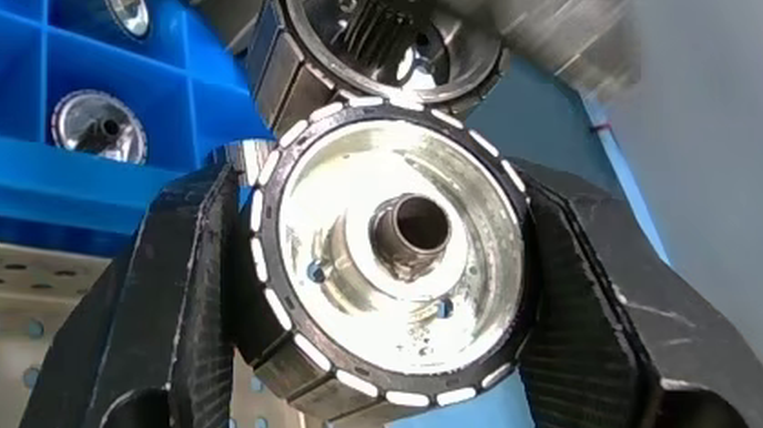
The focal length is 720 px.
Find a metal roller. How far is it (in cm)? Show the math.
Pixel: (383, 285)
Edges: (232, 260), (525, 260)
Apparent span = 525 − 232 = 293 px
True span ≈ 3.3 cm
Distance from the camera = focal length × true span / apparent span = 720 × 3.3 / 293 = 8.1 cm
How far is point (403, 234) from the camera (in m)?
0.081
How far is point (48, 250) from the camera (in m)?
0.196
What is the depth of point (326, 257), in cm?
8.2
